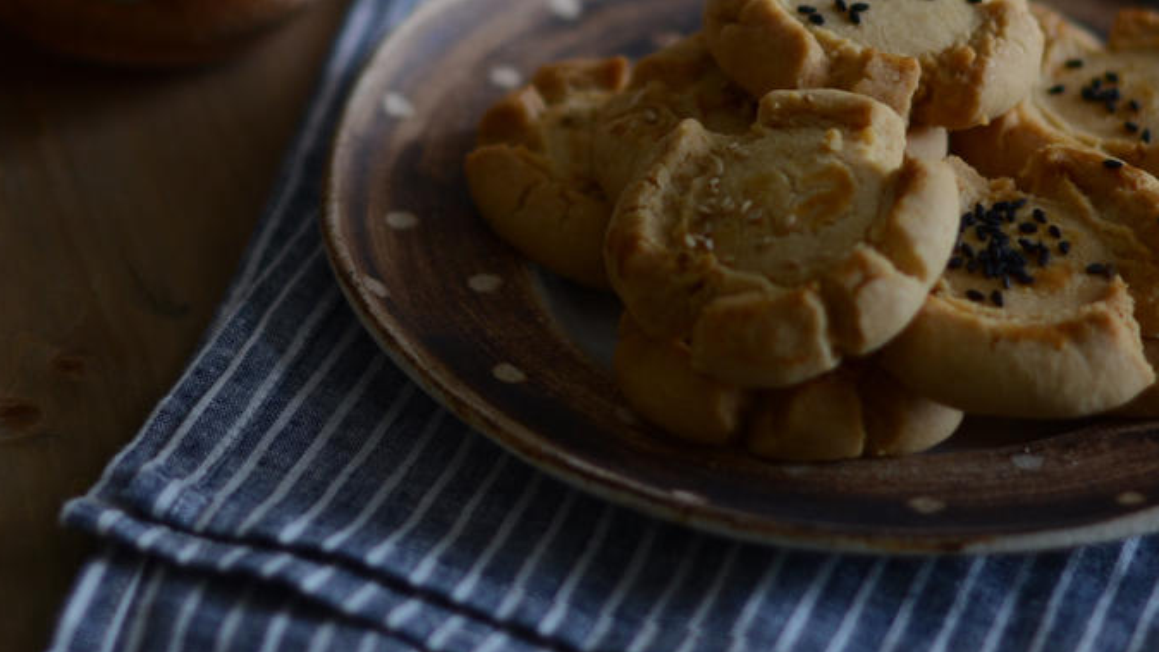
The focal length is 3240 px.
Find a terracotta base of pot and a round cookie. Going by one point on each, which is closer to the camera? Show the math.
Terracotta base of pot: pixel (169, 7), depth ≈ 61.8 cm
Round cookie: pixel (781, 236), depth ≈ 52.7 cm
Depths: 52.7 < 61.8
Answer: round cookie
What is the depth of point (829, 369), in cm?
51.7
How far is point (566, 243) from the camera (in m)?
0.56
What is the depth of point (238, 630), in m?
0.52
